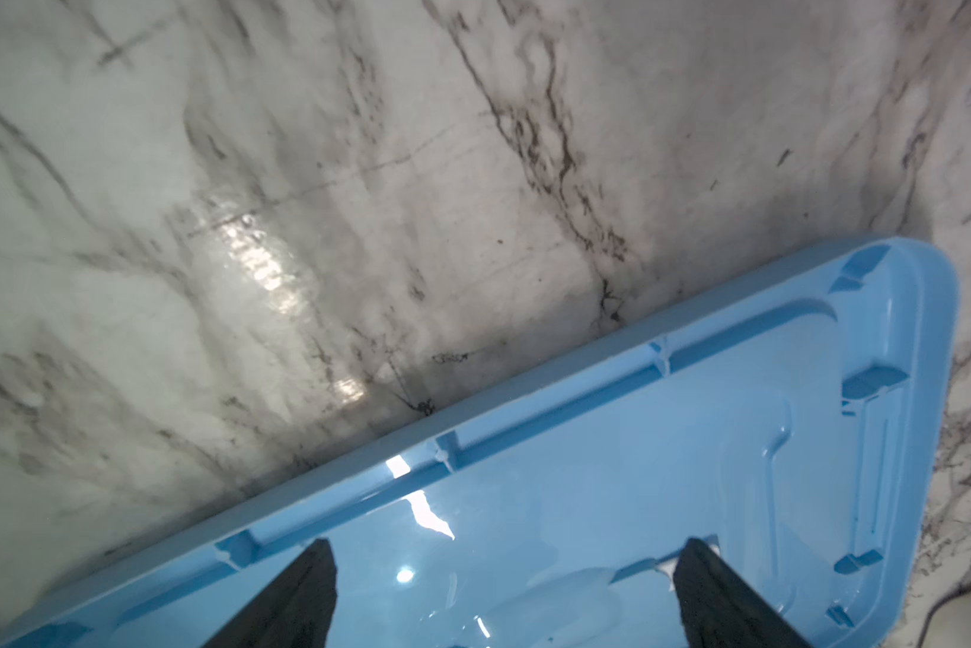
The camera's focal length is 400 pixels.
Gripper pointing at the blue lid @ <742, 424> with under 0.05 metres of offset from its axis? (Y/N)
N
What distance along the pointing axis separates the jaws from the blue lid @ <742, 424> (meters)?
0.06 metres
